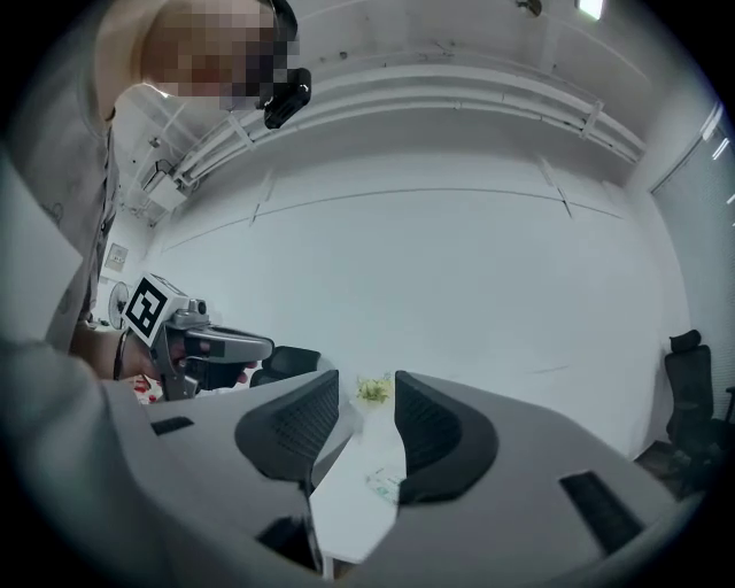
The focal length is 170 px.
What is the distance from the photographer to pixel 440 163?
3.371 feet

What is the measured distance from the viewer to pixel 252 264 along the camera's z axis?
1119 mm

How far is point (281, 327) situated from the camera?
36.76 inches

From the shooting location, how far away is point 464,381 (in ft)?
2.223

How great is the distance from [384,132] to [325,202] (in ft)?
3.104

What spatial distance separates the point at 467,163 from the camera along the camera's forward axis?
0.987m

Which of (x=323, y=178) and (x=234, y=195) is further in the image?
(x=234, y=195)

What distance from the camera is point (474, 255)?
0.817 meters

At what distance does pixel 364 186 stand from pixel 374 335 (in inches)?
38.14

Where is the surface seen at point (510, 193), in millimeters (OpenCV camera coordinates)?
(916, -634, 853)

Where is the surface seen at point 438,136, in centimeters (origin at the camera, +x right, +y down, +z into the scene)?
(58.4, -131.6, 112.4)

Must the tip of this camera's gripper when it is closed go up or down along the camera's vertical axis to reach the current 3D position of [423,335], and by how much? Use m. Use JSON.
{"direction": "down", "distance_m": 0.156}

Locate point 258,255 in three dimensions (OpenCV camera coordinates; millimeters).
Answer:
(-800, -259, 1125)

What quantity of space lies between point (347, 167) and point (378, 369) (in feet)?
4.660

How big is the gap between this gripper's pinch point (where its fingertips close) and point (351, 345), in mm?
756

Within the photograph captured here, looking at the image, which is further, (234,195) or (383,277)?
(234,195)

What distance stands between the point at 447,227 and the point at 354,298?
64.1 centimetres

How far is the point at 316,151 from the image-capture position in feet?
4.475

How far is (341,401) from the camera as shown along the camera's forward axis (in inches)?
30.22

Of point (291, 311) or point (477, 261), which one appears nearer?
point (477, 261)

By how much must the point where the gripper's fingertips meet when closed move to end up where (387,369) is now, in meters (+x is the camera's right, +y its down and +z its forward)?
(0.093, 0.311, 0.660)

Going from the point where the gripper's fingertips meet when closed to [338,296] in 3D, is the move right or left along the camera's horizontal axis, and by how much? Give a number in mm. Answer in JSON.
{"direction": "left", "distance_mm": 157}

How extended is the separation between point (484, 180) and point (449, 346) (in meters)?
1.084

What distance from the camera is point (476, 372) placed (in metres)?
0.675

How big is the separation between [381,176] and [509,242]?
919 mm

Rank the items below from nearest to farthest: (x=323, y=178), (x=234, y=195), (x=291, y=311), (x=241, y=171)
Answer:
(x=291, y=311)
(x=323, y=178)
(x=234, y=195)
(x=241, y=171)

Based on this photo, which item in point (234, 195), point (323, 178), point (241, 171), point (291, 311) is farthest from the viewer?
point (241, 171)
